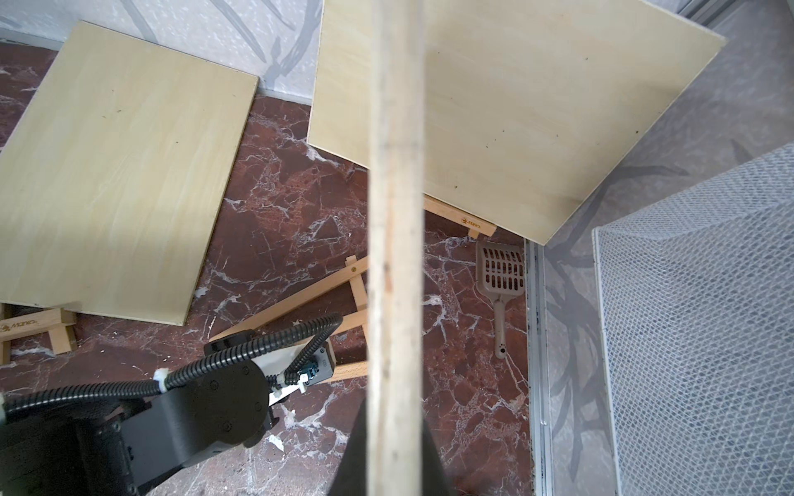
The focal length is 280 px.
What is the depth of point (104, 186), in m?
0.435
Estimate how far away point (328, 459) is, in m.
0.410
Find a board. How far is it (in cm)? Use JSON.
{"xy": [117, 157], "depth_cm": 45.0}
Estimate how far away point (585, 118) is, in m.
0.368
